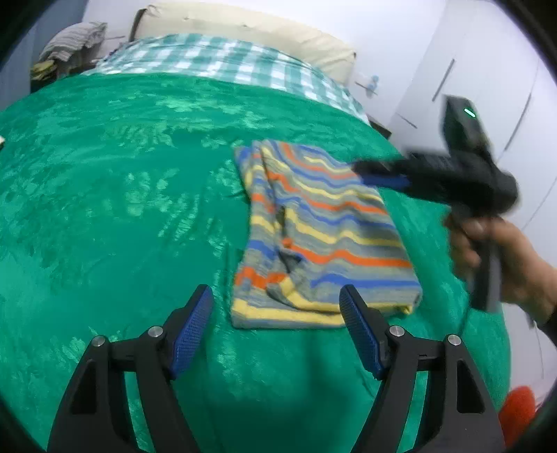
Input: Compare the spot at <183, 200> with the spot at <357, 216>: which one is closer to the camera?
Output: the spot at <183, 200>
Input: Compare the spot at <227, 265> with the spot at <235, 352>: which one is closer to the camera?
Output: the spot at <235, 352>
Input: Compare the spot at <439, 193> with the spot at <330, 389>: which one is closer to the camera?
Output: the spot at <330, 389>
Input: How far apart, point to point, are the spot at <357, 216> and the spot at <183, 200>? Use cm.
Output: 21.5 centimetres
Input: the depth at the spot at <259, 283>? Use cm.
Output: 18.0 centimetres
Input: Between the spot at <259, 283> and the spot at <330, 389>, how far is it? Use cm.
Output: 11.2 centimetres
